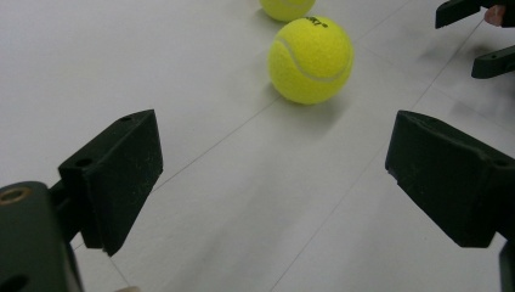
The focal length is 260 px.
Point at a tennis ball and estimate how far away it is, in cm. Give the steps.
Position in the image: (311, 51)
Endpoints: (310, 17), (310, 104)
Size in pixels = 104 − 17 = 87 px
Real size ≈ 6.1 cm
Depth = focal length × real size ÷ size in pixels = 260 × 6.1 ÷ 87 = 18.2 cm
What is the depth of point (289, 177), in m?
0.186
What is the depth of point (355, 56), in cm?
28.3
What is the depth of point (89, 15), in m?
0.268
